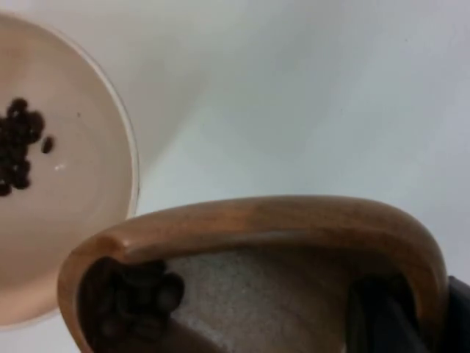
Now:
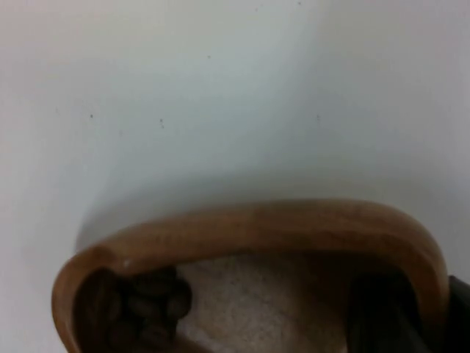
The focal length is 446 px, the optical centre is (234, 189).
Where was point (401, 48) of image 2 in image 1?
[387, 199]
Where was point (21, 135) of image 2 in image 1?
[244, 184]
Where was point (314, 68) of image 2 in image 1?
[355, 195]
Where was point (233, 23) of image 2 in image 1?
[332, 171]
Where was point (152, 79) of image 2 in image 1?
[297, 180]
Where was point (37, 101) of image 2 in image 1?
[254, 174]
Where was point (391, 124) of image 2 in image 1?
hidden
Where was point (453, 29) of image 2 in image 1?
[407, 198]
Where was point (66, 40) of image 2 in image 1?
[273, 157]
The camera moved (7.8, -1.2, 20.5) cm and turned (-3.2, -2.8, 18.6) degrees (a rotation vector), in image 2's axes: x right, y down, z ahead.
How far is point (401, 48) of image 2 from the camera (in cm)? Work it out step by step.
In image 1: (387, 199)
Lens distortion: small
Corrected for the turn = (387, 199) rotated by (3.2, 2.8, -18.6) degrees = (403, 121)
Shift in y = 121 − 48 = 73 px
Pixels from centre = 121 − 189 = -68 px
Depth = (focal length × move down − pixels from centre × move ahead) ÷ shift = (446 × (-1.2) − (-68) × 20.5) ÷ 73 = (-535.2 − (-1394)) ÷ 73 = 858.8 ÷ 73 = 11.8 cm
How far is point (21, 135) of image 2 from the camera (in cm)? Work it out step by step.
In image 1: (244, 184)
Lens distortion: small
Corrected for the turn = (244, 184) rotated by (3.2, 2.8, -18.6) degrees = (259, 153)
Shift in x = 259 − 21 = 238 px
Pixels from centre = 259 − 234 = 25 px
Depth = (focal length × move right − pixels from centre × move ahead) ÷ shift = (446 × 7.8 − 25 × 20.5) ÷ 238 = (3478.8 − 512.5) ÷ 238 = 2966.3 ÷ 238 = 12.5 cm
